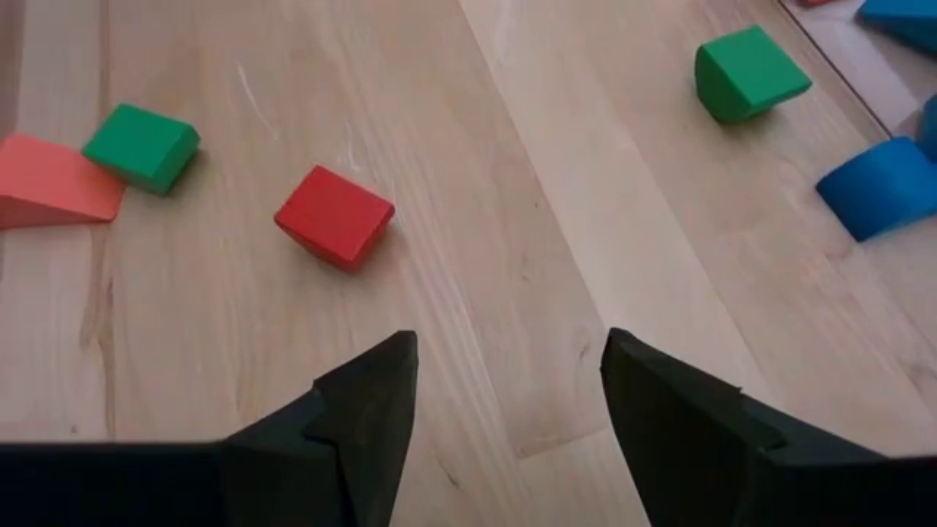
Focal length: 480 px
If the robot grabbed the red cube near [333, 217] when it meant to grab the blue block near [876, 191], did it err to the right or left? -> left
Would a leftward swipe starting at the green cube near [750, 78], as seen by the camera, head toward the red cube near [333, 217]? -> yes
If you crop this photo a little at a time from the bottom edge, which of the green cube near [750, 78] or the blue block near [876, 191] gets cut off first? -> the blue block
